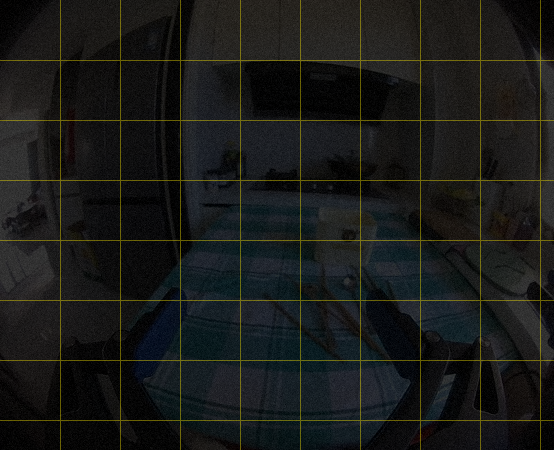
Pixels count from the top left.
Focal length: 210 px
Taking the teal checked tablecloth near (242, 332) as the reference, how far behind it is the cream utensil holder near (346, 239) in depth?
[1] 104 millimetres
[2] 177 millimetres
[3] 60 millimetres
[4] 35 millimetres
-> 2
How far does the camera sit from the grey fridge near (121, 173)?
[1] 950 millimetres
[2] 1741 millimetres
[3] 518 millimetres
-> 1
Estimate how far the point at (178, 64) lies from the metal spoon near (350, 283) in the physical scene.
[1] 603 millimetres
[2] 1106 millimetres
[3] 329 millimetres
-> 2
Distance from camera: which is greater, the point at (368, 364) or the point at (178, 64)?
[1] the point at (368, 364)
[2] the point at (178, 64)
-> 2
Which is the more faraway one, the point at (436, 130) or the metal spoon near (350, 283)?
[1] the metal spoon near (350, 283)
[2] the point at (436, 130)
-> 2
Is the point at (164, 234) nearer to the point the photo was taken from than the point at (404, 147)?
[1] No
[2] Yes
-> 2
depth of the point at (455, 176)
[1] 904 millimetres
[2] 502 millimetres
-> 1
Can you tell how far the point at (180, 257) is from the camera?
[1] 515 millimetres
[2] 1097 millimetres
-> 2
